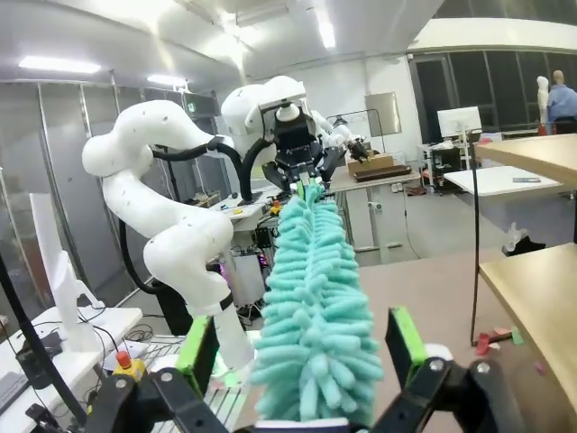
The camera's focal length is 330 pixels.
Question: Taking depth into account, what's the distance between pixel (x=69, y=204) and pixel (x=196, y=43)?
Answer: 2.22 metres

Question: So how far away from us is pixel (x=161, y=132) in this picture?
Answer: 0.67 metres

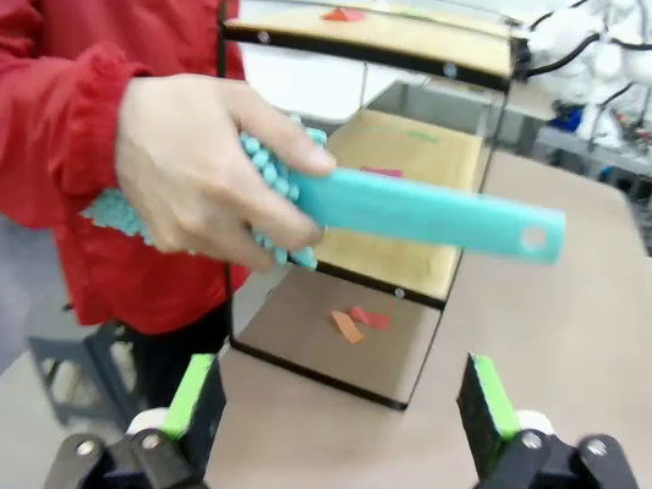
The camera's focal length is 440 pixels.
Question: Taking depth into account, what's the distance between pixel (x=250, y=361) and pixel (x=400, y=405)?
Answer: 0.17 metres

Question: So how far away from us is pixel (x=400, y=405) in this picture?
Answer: 0.44 metres

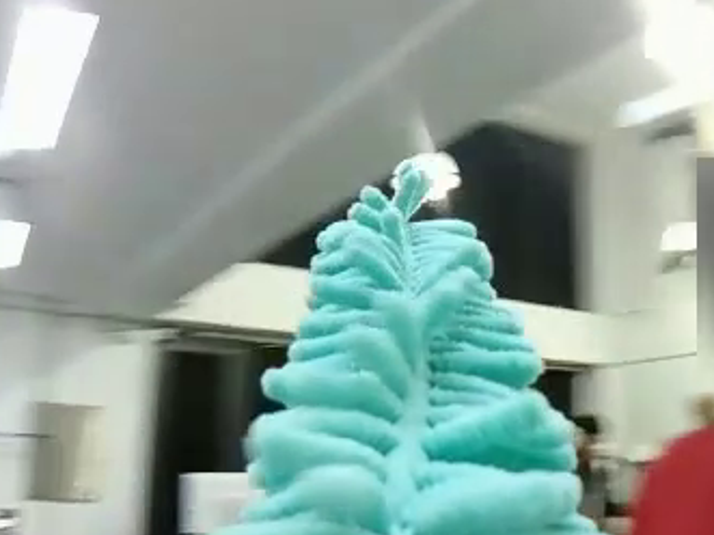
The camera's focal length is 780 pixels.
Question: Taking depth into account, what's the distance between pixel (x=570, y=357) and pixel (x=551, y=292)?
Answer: 0.66 metres

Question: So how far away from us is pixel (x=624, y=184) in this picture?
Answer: 6.83 metres

